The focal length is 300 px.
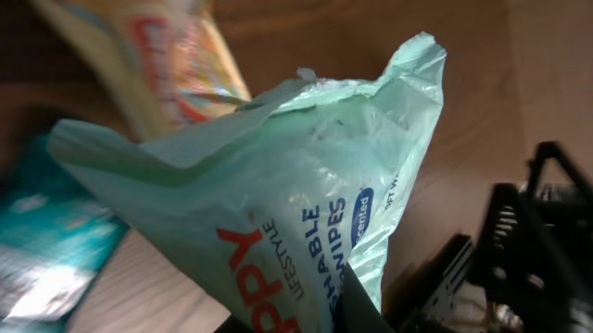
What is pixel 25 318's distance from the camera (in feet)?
0.522

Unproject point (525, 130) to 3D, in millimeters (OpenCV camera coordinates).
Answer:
(523, -84, 686)

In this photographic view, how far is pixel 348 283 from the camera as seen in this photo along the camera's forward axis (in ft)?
0.242

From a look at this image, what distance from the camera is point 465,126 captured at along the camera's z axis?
529 millimetres

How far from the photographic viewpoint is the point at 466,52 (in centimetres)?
52.6

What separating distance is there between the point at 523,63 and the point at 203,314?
0.766 meters

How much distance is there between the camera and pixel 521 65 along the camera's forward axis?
2.107 ft

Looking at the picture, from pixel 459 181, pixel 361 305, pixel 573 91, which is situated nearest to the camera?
pixel 361 305

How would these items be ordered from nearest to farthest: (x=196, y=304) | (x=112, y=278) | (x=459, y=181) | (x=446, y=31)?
(x=112, y=278)
(x=196, y=304)
(x=446, y=31)
(x=459, y=181)

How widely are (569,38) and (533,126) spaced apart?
0.608ft

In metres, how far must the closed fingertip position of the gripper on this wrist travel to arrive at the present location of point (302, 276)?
0.024

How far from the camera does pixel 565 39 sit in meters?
0.574

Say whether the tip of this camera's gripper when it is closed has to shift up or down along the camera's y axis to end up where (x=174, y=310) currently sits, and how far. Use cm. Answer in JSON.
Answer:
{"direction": "down", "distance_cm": 8.6}

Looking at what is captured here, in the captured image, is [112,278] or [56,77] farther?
[112,278]

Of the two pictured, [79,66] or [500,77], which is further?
[500,77]

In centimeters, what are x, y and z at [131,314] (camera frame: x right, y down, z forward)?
(-12.9, 11.4, 22.9)

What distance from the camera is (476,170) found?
0.559 metres

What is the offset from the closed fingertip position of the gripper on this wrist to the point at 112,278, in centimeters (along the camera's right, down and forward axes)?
(-13.7, 4.9, 12.6)

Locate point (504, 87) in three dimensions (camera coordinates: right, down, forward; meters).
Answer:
(0.431, -0.168, 0.625)

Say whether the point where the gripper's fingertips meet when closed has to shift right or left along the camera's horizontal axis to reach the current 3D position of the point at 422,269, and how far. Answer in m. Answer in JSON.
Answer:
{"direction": "right", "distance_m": 0.191}

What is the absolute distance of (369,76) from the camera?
1.242 feet

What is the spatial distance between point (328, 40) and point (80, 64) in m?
0.238

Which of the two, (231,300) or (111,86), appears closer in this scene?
(231,300)

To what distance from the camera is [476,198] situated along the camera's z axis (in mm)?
561

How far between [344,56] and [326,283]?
1.062 ft

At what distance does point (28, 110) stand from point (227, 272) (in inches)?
8.26

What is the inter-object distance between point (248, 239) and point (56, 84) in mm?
212
